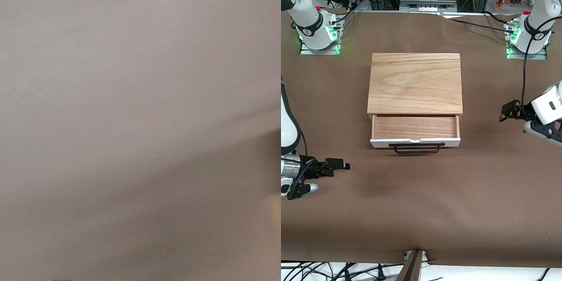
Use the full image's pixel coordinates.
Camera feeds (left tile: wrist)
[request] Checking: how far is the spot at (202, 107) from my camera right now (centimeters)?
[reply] Roughly 45.5 cm.
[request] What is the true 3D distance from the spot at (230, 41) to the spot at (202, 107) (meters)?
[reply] That's roughly 0.083 m.
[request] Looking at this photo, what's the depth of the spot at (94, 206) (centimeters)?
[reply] Depth: 45.1 cm.
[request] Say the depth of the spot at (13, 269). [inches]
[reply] I'd say 17.6 in.
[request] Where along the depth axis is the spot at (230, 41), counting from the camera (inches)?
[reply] I'd say 17.8 in.
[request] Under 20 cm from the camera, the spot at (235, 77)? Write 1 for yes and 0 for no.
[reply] 0
